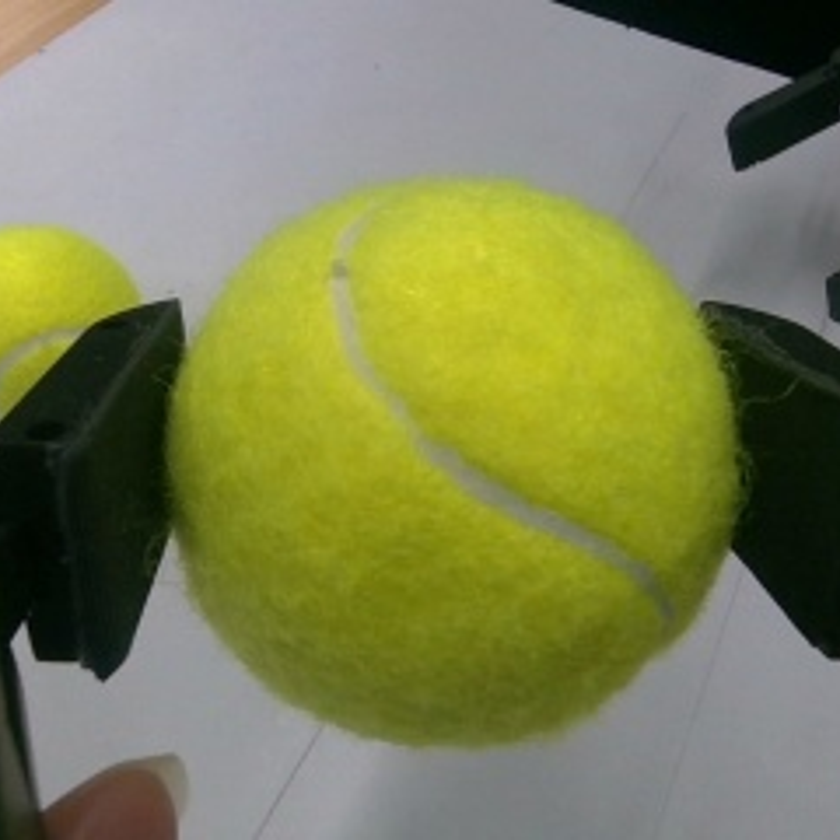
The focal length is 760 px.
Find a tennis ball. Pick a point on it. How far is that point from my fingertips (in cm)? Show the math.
Where the fingertips would meet: at (421, 386), depth ≈ 10.8 cm
Tennis ball: at (453, 446), depth ≈ 7.4 cm
Ahead = object depth - fingertip depth = 7.4 - 10.8 = -3.4 cm
Right of the fingertips ≈ 0.2 cm
Down from the fingertips ≈ 0.7 cm
Total distance = sqrt(ahead^2 + right^2 + down^2) = sqrt((-3.4)^2 + 0.2^2 + 0.7^2) = 3.5 cm
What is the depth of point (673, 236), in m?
0.335
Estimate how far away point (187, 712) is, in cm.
21.2
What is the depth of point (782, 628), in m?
0.237
